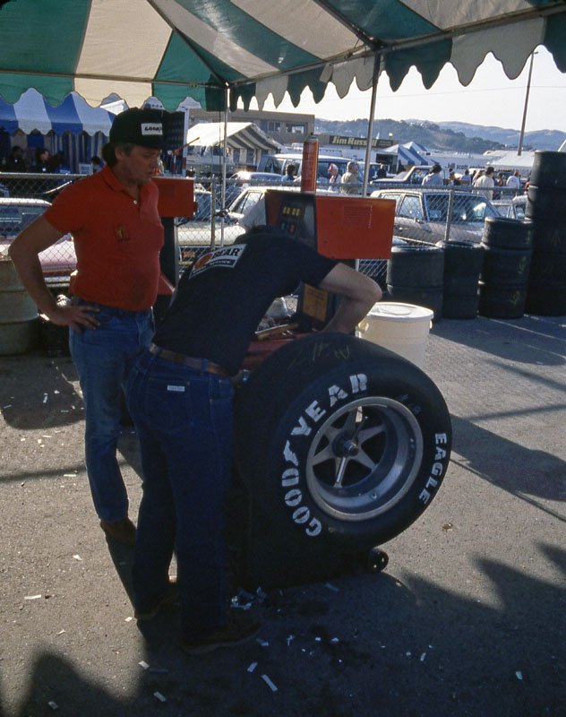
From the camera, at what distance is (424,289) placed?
8.25 m

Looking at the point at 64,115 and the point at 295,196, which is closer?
the point at 295,196

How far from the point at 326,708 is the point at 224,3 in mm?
4692

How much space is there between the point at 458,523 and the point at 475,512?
218 millimetres

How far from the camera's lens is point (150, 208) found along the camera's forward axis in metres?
3.05

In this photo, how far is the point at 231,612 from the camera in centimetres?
280

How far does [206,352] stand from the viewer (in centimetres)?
231

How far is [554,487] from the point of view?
4.25 metres

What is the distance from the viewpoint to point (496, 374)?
6.72 metres

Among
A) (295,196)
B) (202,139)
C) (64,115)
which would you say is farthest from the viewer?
(202,139)

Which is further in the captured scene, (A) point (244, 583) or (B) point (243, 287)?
(A) point (244, 583)

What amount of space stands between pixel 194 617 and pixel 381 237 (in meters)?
2.24

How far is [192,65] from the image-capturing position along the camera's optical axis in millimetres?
6336

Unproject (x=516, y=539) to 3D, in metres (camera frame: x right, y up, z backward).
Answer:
(1.37, -1.06, -3.59)

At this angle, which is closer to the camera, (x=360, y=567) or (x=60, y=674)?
(x=60, y=674)

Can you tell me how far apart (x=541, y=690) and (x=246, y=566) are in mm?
1340

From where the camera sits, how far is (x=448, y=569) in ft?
10.7

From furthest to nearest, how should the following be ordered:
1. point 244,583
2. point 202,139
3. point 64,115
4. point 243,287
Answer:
point 202,139, point 64,115, point 244,583, point 243,287

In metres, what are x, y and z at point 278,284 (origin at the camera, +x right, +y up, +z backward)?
(-0.02, 0.28, -2.29)

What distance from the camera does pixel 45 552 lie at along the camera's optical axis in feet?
10.7

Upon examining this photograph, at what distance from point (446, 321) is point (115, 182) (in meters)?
6.89

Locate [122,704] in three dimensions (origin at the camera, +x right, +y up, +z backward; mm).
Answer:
(-618, -1330, -2355)

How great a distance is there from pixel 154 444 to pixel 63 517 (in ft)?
4.81
